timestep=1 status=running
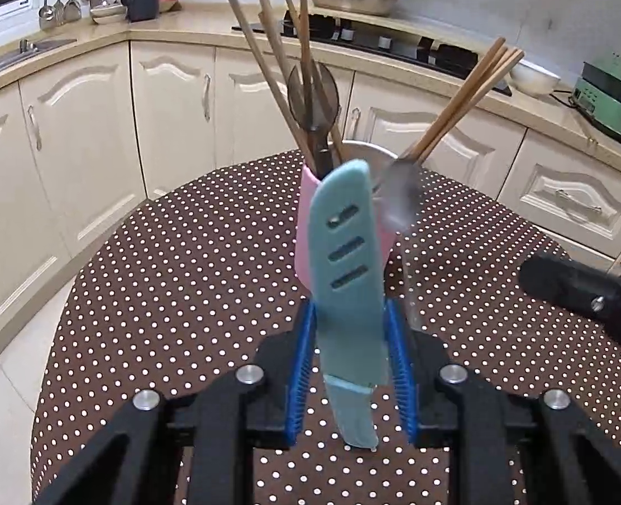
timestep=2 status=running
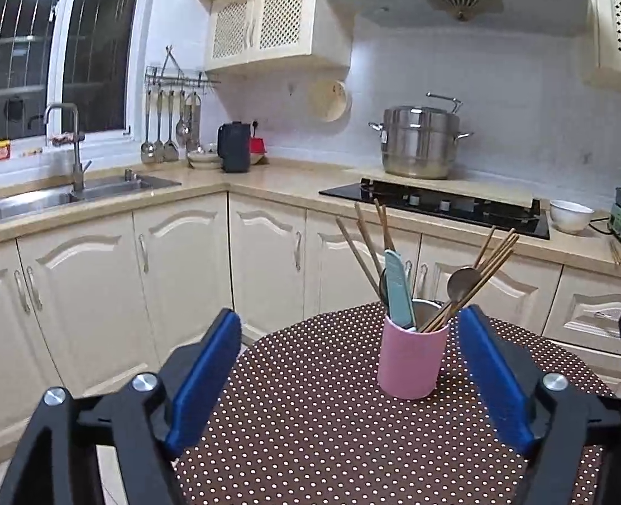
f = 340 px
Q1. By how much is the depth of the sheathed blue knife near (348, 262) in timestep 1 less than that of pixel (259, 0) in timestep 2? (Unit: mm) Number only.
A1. 1208

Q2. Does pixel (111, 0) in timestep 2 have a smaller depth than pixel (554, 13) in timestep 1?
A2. nope

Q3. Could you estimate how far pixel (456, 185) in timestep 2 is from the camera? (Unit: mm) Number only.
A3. 1048

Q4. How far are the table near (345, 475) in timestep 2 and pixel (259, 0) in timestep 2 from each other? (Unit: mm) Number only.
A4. 1767

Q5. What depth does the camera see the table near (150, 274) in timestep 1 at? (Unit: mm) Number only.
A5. 282

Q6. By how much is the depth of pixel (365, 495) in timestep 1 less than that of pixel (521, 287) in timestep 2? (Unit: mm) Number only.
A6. 599

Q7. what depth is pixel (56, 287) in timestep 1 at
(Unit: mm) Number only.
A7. 995

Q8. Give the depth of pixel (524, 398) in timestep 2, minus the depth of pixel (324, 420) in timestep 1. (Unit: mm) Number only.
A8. -142

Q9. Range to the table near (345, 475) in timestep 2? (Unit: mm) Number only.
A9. 296

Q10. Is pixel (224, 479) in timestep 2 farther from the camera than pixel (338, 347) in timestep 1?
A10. yep

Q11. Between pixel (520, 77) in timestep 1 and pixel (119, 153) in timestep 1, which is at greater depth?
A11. pixel (119, 153) in timestep 1

